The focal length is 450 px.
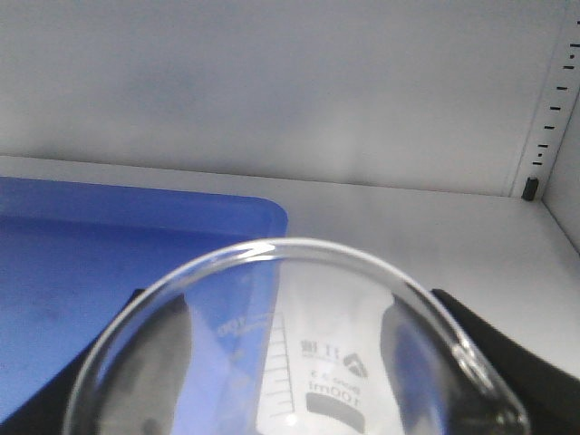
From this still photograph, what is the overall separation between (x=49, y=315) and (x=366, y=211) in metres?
0.293

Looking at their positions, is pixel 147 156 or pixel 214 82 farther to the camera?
pixel 147 156

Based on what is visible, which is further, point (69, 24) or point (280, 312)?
point (69, 24)

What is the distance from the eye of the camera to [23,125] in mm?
538

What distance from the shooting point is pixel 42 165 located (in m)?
0.527

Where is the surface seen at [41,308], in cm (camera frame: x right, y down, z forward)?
(-17.9, 7.7, 32.7)

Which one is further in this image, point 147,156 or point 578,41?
point 147,156

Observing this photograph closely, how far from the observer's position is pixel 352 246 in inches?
16.06

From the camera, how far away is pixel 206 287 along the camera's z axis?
105 mm

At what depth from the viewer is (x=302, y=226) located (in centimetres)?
43.3

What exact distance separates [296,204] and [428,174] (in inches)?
6.06

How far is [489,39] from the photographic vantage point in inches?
16.83

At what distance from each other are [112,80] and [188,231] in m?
0.208

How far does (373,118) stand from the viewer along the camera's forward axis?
0.478 m

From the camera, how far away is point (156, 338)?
3.82 inches

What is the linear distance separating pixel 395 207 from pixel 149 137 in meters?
0.291

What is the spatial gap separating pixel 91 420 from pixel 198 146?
46.3 centimetres

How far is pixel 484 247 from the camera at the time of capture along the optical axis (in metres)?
0.412

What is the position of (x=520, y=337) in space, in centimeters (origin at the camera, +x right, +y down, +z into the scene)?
(16.4, 9.6, 32.1)

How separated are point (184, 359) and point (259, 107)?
408mm

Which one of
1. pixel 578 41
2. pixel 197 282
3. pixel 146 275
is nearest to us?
pixel 197 282

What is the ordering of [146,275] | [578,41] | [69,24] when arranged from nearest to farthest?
[146,275] → [578,41] → [69,24]

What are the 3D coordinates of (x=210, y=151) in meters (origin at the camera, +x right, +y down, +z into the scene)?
(-0.092, -0.059, 0.523)
